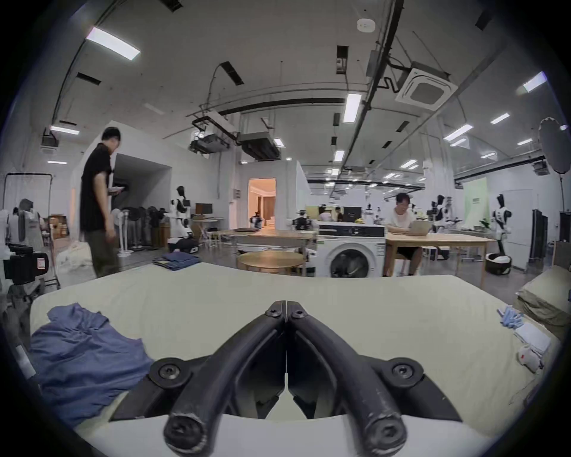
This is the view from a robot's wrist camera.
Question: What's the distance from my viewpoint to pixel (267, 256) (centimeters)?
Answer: 193 cm

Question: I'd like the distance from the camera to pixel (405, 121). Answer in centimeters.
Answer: 511 cm

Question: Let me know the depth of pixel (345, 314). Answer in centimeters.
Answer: 52 cm

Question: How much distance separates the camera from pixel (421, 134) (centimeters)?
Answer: 462 cm

